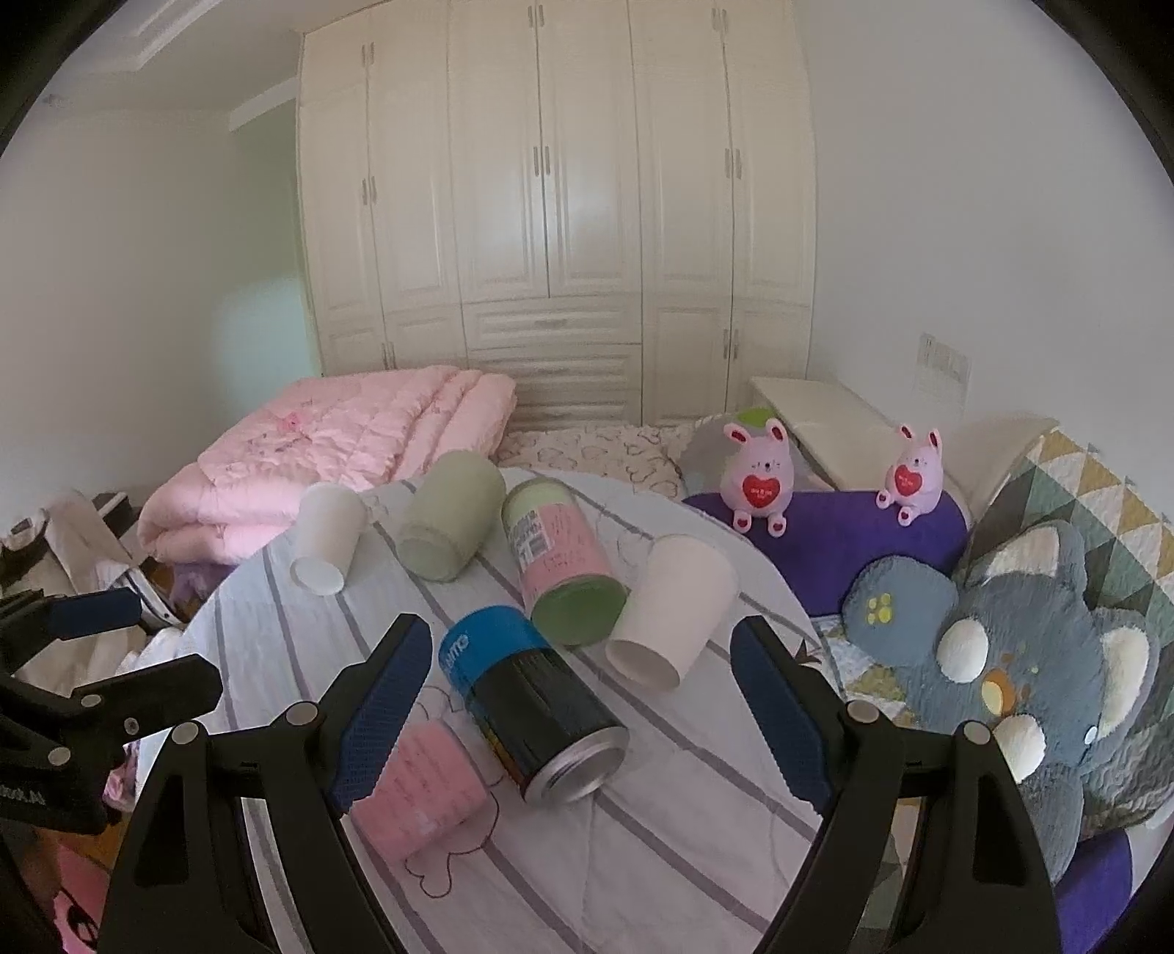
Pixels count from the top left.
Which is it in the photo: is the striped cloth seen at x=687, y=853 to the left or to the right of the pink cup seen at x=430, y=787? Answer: Right.
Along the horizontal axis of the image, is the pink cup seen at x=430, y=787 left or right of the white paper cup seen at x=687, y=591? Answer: Left.
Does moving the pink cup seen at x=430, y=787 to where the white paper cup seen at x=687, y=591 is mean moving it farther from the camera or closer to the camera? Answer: Farther.
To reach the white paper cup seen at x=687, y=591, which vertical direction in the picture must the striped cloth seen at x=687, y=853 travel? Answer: Up.
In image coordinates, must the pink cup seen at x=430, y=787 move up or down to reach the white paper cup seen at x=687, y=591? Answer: Up.
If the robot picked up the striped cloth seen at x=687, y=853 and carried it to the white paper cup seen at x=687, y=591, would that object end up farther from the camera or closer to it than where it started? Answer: Farther.
